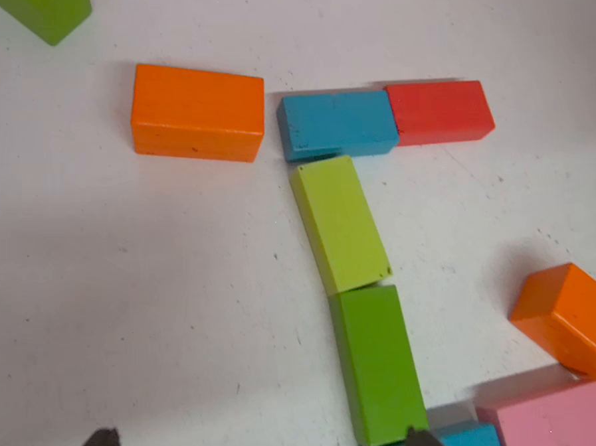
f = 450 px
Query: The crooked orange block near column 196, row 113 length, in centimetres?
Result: At its longest, the crooked orange block near column 196, row 113 measures roughly 5.8 cm.
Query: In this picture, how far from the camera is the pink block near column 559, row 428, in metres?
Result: The pink block near column 559, row 428 appears at a camera distance of 0.199 m.
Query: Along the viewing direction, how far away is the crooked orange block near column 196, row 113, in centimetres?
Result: Along the camera's viewing axis, the crooked orange block near column 196, row 113 is 20.0 cm out.
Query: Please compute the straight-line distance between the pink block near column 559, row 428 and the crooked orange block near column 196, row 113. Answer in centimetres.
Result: The distance of the pink block near column 559, row 428 from the crooked orange block near column 196, row 113 is about 21.0 cm.
